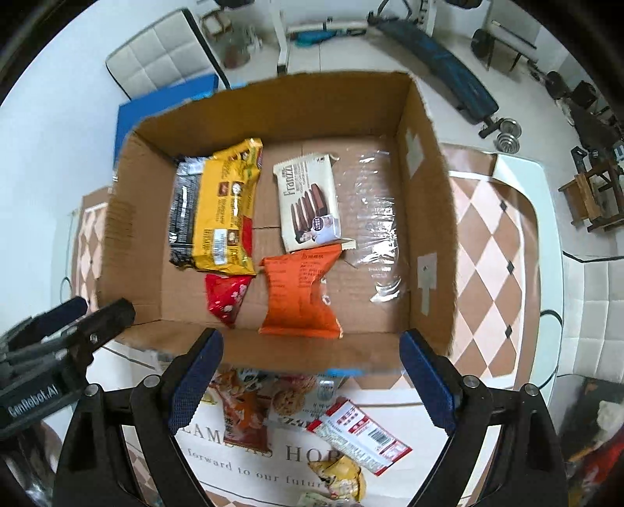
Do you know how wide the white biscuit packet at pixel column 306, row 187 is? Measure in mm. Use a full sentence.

The white biscuit packet at pixel column 306, row 187 is approximately 61mm in width.

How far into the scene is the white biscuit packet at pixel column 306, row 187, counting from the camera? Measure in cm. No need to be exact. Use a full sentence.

The distance between the lens and the white biscuit packet at pixel column 306, row 187 is 24cm.

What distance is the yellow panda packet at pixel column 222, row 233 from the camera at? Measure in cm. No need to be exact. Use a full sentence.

Measured from the camera, the yellow panda packet at pixel column 222, row 233 is 25cm away.

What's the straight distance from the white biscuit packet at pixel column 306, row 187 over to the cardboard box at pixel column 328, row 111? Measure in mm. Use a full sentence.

The direct distance between the white biscuit packet at pixel column 306, row 187 and the cardboard box at pixel column 328, row 111 works out to 95mm.

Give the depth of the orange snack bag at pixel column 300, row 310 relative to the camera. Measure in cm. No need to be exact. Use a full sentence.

The distance from the camera to the orange snack bag at pixel column 300, row 310 is 23cm.

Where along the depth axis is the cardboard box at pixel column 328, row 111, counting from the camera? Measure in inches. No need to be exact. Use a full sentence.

The cardboard box at pixel column 328, row 111 has a depth from the camera of 9in.

